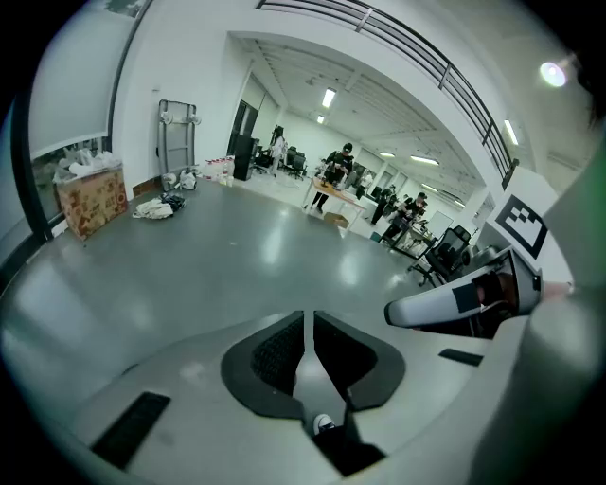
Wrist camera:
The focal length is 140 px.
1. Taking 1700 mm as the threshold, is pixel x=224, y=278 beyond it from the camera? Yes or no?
No.
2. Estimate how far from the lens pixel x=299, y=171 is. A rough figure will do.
599 cm.
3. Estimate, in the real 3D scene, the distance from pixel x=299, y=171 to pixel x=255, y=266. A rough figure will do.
593 cm.
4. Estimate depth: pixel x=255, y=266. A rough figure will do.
109 cm.
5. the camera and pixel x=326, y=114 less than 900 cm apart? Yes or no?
Yes.
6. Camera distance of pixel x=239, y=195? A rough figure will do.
199 cm.
